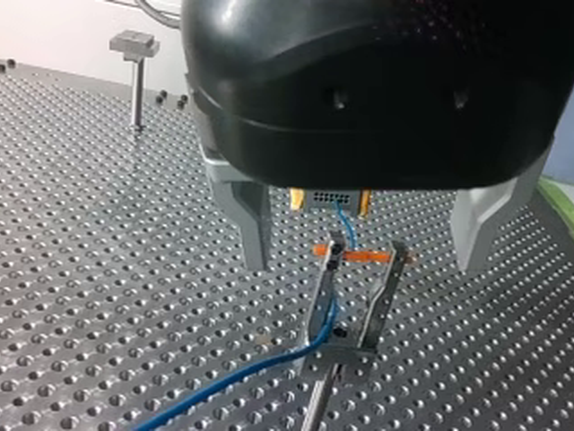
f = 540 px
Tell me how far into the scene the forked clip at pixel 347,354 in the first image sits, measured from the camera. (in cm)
21.1
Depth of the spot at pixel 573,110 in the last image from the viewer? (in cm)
106.2
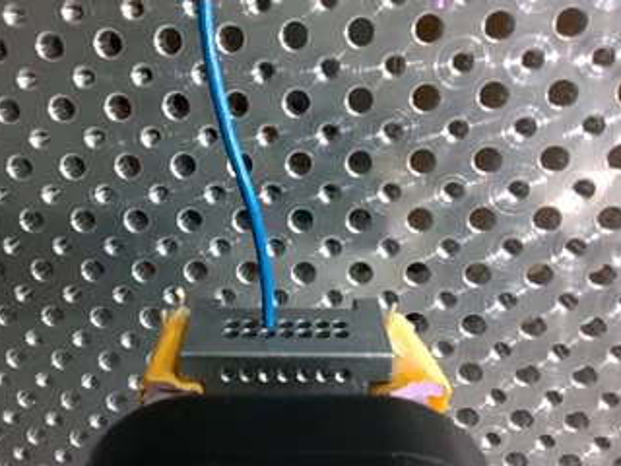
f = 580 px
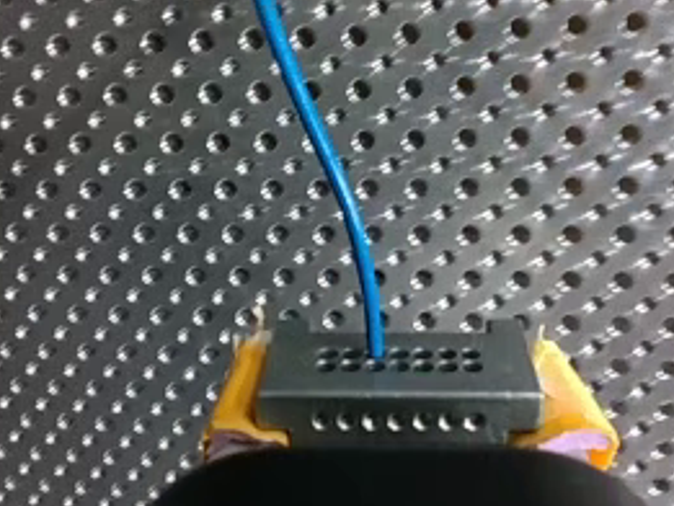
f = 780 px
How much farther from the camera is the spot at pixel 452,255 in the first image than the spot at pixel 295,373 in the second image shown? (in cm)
43.7
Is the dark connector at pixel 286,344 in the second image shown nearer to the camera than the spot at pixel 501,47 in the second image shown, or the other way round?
dark connector at pixel 286,344 in the second image shown
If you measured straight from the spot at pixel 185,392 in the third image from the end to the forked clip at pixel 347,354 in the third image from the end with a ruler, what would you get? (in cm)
16.1
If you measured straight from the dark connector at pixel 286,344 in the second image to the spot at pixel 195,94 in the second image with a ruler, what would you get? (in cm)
10.6
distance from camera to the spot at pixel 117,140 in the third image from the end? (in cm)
64.3
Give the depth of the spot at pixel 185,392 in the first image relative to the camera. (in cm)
33.6
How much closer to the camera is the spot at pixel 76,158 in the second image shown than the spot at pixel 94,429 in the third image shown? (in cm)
18.6
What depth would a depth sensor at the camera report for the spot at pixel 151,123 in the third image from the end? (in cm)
71.1
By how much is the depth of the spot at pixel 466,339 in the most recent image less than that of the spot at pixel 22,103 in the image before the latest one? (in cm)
7.1
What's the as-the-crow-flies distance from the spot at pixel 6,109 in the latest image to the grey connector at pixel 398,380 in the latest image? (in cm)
27.4
